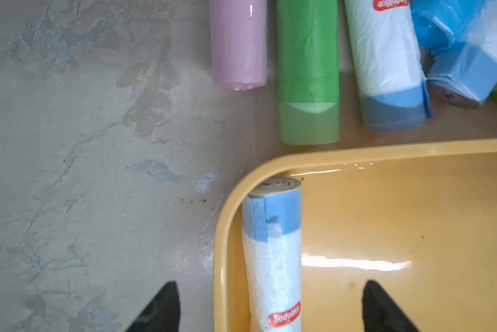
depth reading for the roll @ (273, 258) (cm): 20
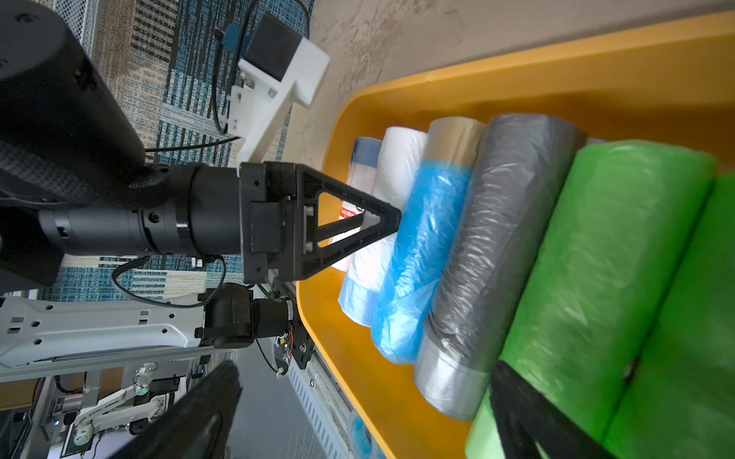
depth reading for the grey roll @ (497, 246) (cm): 13
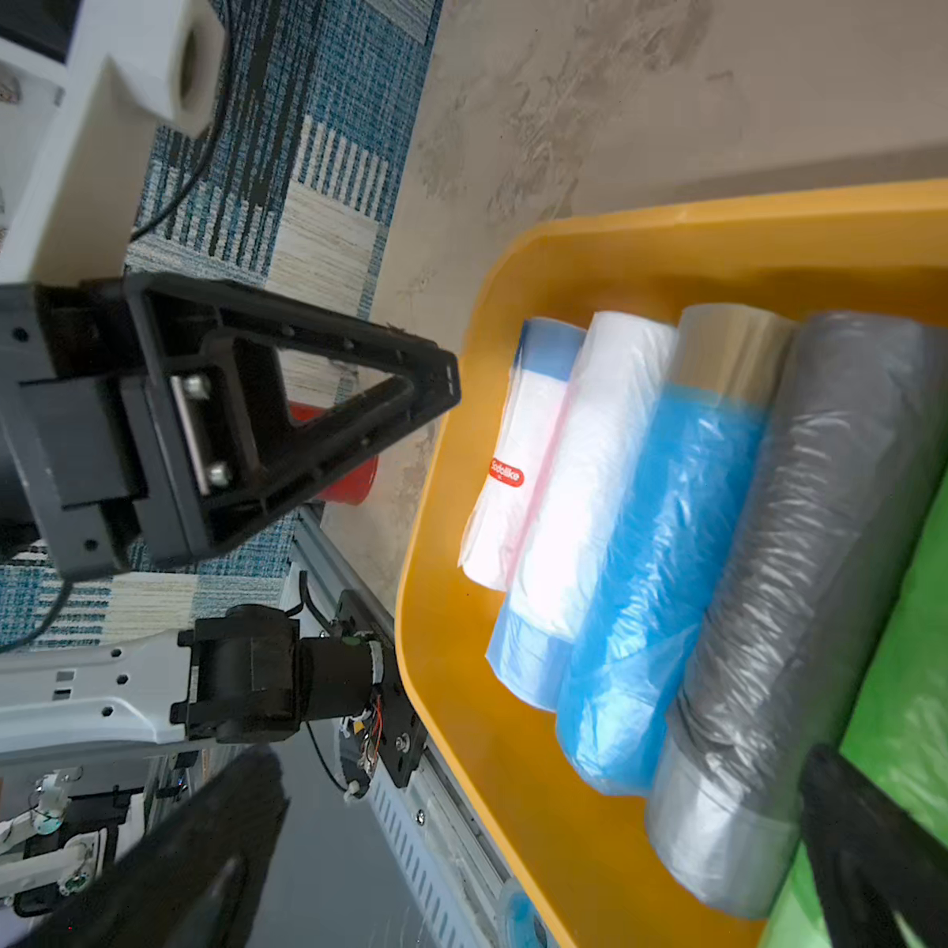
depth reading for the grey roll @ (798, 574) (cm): 14
